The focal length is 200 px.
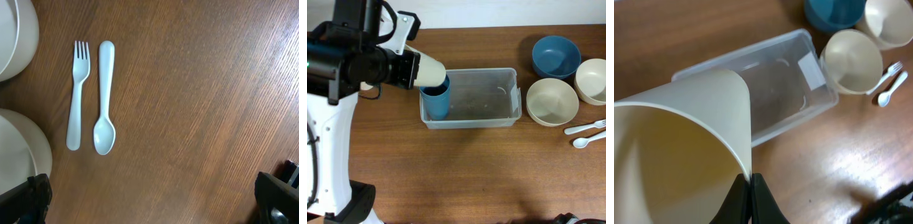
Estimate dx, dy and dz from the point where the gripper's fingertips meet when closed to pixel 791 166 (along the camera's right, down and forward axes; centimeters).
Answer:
(7.6, 10.2, 40.7)

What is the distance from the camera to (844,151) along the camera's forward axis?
1.796 feet

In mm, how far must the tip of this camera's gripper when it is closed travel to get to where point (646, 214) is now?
73

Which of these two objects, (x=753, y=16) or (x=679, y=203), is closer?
(x=679, y=203)

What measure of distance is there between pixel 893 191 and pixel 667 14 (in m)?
0.750

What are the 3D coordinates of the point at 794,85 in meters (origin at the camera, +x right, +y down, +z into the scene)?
(0.082, -0.069, 0.537)

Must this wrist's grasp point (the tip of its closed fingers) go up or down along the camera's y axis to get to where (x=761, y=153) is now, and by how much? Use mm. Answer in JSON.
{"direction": "down", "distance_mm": 65}

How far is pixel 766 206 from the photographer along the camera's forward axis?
64mm

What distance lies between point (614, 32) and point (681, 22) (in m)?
0.148

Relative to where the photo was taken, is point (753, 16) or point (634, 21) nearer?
point (634, 21)

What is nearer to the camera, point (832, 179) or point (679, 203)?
point (679, 203)

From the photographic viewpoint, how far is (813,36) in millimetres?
577

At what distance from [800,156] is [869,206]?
0.767 ft

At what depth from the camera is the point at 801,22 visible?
1.880ft

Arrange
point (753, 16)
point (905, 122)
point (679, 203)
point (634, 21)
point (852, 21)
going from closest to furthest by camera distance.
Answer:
point (679, 203) < point (634, 21) < point (753, 16) < point (852, 21) < point (905, 122)

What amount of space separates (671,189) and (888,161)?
2.010 ft

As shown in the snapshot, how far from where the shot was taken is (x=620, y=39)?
1.428ft

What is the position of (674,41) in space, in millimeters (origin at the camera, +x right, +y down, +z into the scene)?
(-212, -169, 468)

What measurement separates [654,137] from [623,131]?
0.083 feet

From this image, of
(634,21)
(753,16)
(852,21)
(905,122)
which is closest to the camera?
(634,21)

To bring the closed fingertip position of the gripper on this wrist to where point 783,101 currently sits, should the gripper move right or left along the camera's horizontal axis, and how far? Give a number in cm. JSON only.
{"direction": "right", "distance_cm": 5.8}

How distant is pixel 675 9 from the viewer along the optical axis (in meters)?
0.480

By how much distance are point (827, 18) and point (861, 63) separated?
16.6 centimetres

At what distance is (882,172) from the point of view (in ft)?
1.872

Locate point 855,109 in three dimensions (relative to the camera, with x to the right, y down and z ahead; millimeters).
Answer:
(256, -6, 577)

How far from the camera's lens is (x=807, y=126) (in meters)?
0.529

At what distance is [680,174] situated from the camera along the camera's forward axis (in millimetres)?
141
